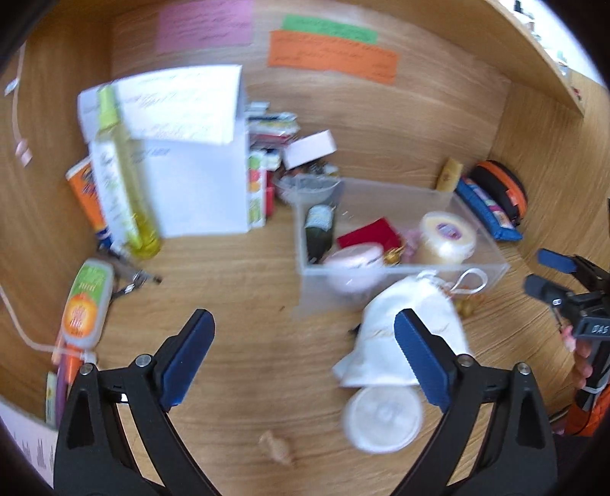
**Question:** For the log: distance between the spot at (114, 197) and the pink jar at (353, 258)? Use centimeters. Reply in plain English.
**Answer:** Around 26.5 centimetres, point to point.

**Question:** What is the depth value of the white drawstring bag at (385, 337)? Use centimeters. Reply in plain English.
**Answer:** About 16.4 centimetres.

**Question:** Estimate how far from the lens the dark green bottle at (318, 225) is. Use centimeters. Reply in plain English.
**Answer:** About 27.1 centimetres.

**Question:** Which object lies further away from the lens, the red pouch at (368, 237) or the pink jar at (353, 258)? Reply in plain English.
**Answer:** That's the red pouch.

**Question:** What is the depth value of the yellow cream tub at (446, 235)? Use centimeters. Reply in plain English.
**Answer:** Somewhere near 20.7 centimetres.

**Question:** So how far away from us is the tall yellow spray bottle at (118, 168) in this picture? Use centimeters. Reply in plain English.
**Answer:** Approximately 17.4 centimetres.

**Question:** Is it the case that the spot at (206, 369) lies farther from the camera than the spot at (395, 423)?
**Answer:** yes

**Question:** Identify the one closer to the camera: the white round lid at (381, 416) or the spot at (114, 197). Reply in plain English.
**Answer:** Looks like the white round lid at (381, 416).

